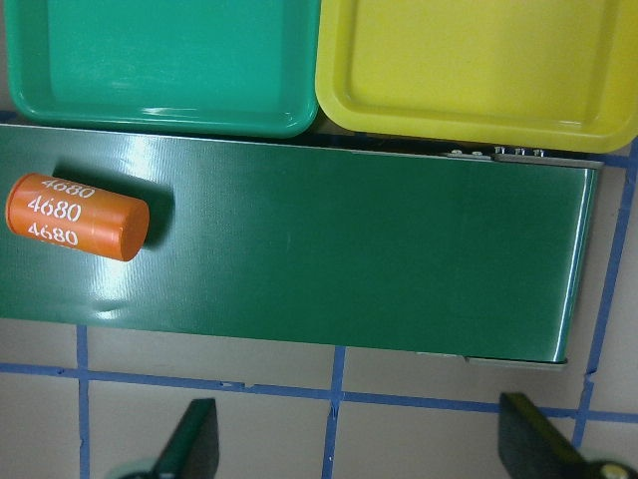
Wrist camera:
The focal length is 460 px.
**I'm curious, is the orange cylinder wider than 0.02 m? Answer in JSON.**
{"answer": true}

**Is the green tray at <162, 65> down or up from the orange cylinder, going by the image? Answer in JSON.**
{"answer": "up"}

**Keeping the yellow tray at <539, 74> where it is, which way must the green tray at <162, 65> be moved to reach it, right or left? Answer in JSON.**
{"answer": "right"}

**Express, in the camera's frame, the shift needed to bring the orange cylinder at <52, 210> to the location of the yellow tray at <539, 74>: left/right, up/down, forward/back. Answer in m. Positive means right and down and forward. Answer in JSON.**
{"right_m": 0.372, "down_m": -0.117, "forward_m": 0.059}

